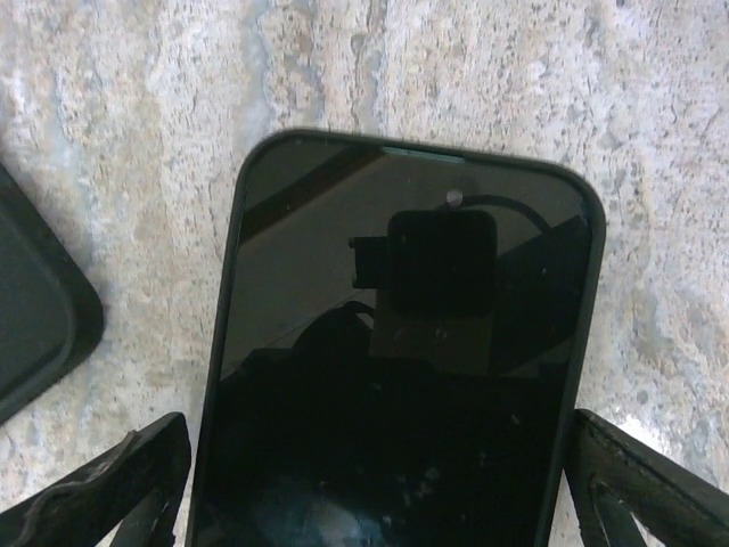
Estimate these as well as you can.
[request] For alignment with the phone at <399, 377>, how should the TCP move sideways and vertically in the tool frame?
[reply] right by 0 cm, then up by 1 cm
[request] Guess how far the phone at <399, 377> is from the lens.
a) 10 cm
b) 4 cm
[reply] a)
